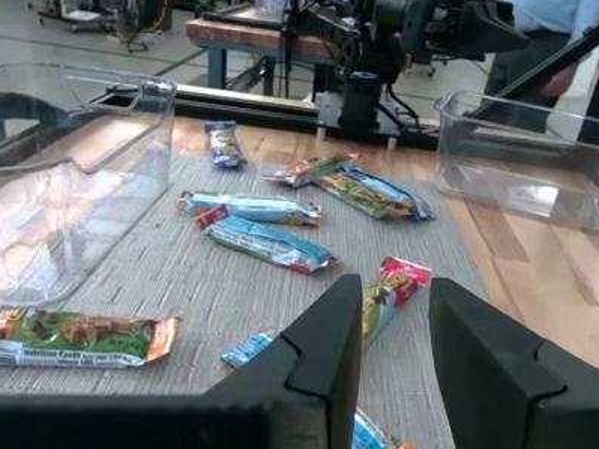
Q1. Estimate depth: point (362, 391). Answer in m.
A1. 0.295

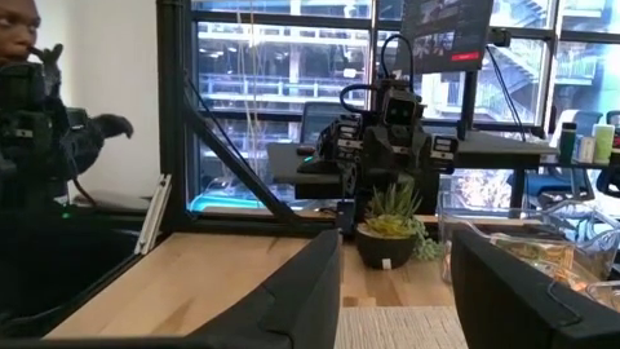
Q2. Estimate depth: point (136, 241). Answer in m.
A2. 0.784

